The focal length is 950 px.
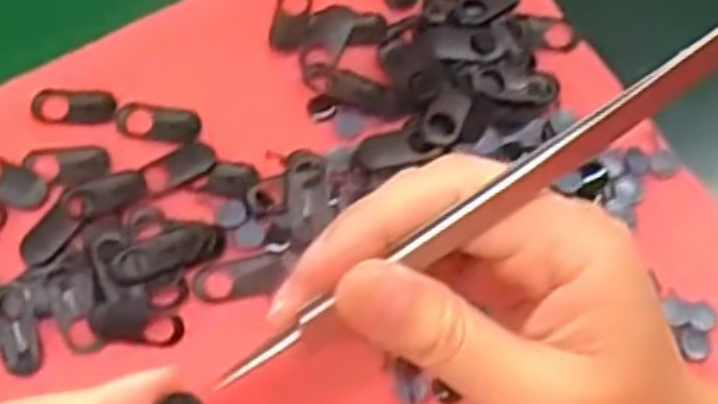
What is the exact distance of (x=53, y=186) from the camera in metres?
0.341

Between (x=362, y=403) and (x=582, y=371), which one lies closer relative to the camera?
(x=582, y=371)

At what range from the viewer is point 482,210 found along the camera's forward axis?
232 mm

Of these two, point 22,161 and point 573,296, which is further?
point 22,161

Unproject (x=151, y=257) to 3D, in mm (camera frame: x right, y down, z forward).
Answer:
(-72, 19, 329)

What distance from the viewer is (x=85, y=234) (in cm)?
33.5

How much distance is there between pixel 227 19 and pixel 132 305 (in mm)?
121

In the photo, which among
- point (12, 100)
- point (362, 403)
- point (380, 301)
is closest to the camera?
point (380, 301)

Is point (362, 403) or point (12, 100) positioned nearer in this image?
point (362, 403)

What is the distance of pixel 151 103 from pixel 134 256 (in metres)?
0.062

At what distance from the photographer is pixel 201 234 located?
330 mm

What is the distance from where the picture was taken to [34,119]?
351 millimetres

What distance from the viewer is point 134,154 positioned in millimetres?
347

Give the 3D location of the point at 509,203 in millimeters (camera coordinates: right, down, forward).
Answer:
(36, 0, 232)

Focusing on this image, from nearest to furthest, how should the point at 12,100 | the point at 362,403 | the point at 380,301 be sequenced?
the point at 380,301 → the point at 362,403 → the point at 12,100

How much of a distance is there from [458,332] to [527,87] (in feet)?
0.524

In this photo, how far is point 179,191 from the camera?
1.123ft

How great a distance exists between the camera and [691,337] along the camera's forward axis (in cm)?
33.6

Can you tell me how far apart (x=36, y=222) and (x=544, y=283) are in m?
0.190

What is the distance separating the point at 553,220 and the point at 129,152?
0.580 ft

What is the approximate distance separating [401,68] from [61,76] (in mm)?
129

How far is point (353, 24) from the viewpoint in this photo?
14.75 inches

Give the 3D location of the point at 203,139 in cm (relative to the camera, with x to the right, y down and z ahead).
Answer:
(-5.8, -2.3, 35.4)
